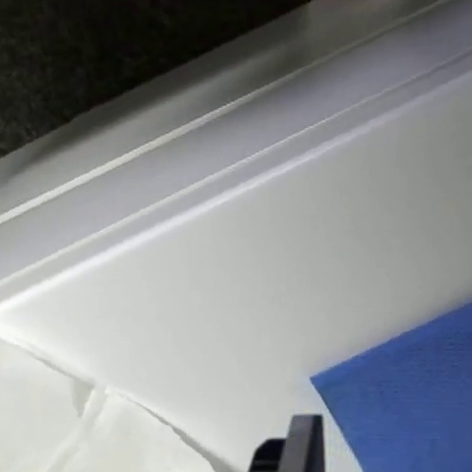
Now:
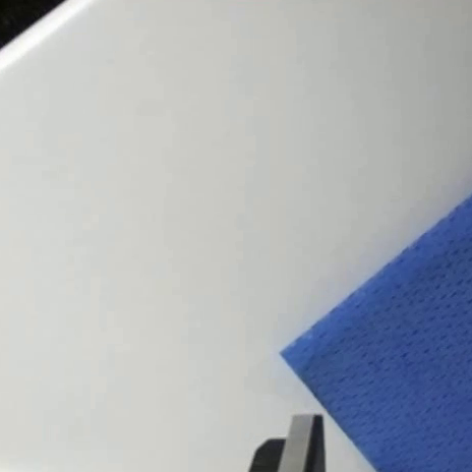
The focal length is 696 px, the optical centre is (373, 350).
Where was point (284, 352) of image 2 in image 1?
[312, 378]
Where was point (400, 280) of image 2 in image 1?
[387, 353]
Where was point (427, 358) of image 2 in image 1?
[395, 396]
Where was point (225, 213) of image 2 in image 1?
[296, 301]
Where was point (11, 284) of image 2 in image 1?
[178, 316]
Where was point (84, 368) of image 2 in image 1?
[204, 364]
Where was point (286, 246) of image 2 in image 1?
[326, 323]
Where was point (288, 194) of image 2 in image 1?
[333, 297]
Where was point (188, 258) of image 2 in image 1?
[271, 320]
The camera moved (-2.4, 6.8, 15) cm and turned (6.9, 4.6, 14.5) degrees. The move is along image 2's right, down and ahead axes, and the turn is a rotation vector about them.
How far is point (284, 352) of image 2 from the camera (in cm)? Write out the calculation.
Match in image 1: (312, 378)
Lens distortion: small
With the camera's turn undone = (312, 378) rotated by (-6.9, -4.6, -14.5) degrees = (274, 485)
Disparity in y = 485 - 352 = 133 px
Pixels from centre = 485 - 350 = 135 px
Depth = (focal length * move down - pixels from centre * move ahead) / disparity = (696 * 6.8 - 135 * 15) / 133 = (4732.8 - 2025) / 133 = 2707.8 / 133 = 20.4 cm
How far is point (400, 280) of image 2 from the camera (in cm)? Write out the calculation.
Match in image 1: (387, 353)
Lens distortion: small
With the camera's turn undone = (387, 353) rotated by (-6.9, -4.6, -14.5) degrees = (342, 440)
Disparity in y = 440 - 280 = 160 px
Pixels from centre = 440 - 350 = 90 px
Depth = (focal length * move down - pixels from centre * move ahead) / disparity = (696 * 6.8 - 90 * 15) / 160 = (4732.8 - 1350) / 160 = 3382.8 / 160 = 21.1 cm
